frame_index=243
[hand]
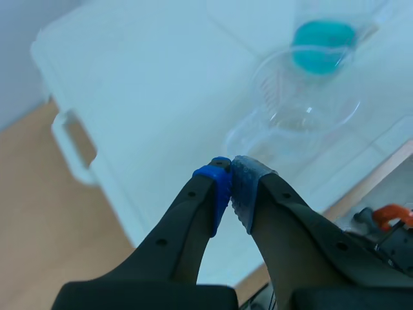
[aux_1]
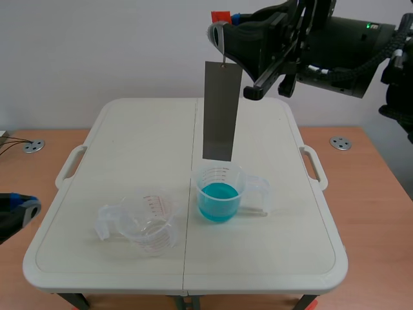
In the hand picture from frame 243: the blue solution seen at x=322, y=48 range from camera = 12 inches
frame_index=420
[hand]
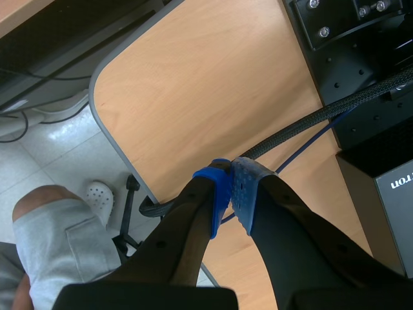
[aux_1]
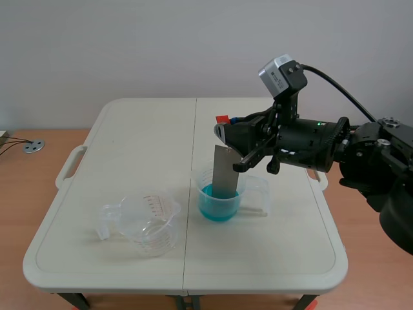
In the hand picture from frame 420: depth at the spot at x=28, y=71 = 17 inches
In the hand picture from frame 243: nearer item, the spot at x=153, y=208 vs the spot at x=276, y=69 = The spot at x=153, y=208
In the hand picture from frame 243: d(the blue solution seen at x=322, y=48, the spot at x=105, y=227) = 19 inches
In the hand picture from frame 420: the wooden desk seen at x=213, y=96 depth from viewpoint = 12 inches
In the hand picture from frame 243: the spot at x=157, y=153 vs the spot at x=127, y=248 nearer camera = The spot at x=157, y=153
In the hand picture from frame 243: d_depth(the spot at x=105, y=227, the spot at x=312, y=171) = 9 inches
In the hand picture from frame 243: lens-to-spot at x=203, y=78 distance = 15 inches
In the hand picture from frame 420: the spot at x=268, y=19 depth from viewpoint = 11 inches
